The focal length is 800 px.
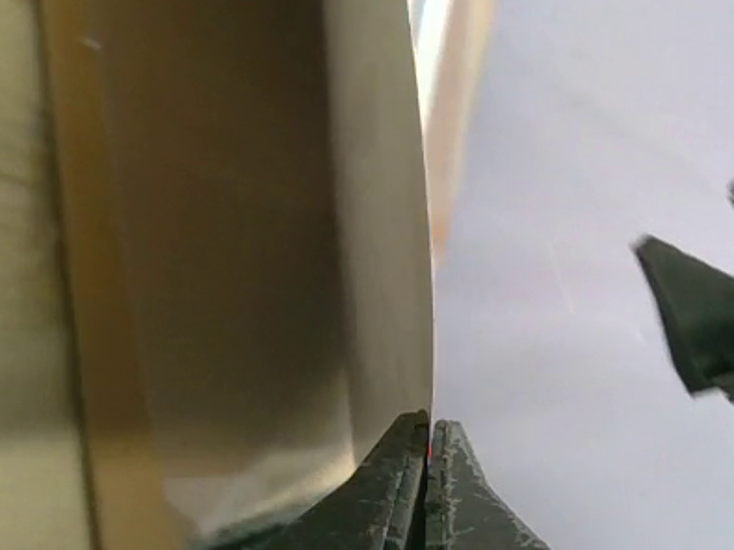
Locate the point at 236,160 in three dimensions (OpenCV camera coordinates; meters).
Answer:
(-0.043, -0.038, 0.279)

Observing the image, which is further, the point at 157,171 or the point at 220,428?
the point at 220,428

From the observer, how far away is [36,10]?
0.199 metres

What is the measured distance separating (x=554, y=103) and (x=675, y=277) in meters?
0.342

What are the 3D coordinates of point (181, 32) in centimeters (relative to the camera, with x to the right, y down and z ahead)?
(-5.3, -7.0, 24.4)

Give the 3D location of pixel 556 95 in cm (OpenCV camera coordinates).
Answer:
(17.0, -15.9, 70.1)

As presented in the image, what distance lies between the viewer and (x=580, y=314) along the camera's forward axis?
0.666 meters

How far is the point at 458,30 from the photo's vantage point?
570mm

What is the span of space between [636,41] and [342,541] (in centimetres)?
68.9

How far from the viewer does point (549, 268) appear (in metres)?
0.679

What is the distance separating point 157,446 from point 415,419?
0.154 meters

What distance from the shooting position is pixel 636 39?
2.260 feet

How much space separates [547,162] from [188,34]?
0.495 meters

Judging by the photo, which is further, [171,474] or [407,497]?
[171,474]

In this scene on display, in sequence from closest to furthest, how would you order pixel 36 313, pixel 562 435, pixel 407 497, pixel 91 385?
pixel 407 497
pixel 36 313
pixel 91 385
pixel 562 435

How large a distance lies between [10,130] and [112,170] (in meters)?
0.033

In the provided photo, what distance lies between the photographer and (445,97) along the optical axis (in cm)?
57.9

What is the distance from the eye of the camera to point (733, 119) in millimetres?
656

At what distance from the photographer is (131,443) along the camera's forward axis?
0.261 m

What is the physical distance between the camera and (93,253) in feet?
0.752

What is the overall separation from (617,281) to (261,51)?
46.1 cm

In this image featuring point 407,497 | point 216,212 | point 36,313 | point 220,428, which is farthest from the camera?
point 220,428

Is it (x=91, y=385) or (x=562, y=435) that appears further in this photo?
(x=562, y=435)
